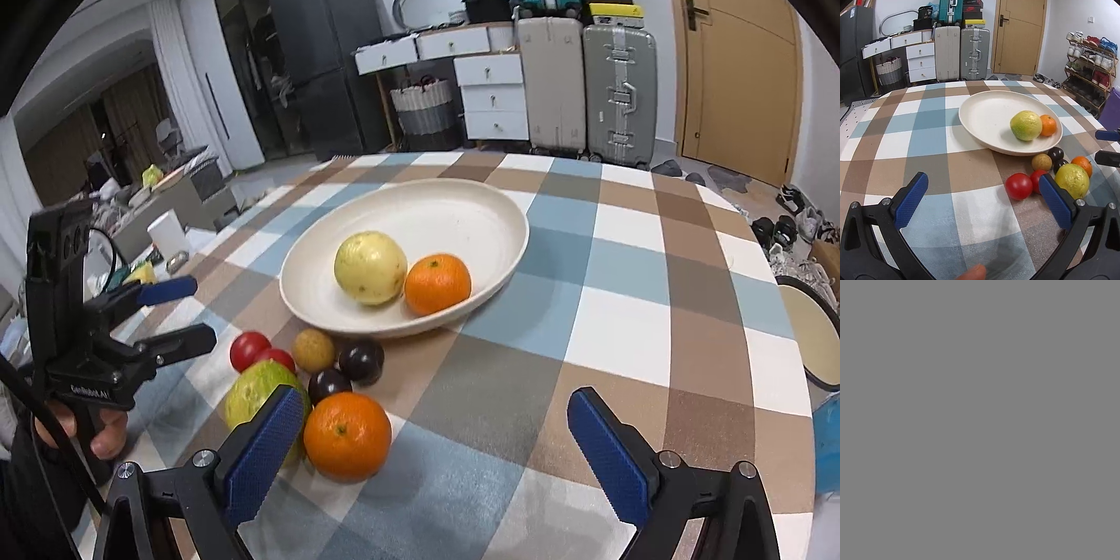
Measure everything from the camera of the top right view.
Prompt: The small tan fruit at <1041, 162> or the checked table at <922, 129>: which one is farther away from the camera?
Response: checked table

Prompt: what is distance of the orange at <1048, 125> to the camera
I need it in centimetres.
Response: 20.7

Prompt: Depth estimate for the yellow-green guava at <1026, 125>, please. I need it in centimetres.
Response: 18.6

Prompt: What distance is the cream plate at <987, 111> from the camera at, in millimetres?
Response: 275

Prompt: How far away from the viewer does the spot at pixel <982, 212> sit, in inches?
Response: 5.2

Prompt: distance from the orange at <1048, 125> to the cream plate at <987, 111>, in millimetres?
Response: 129

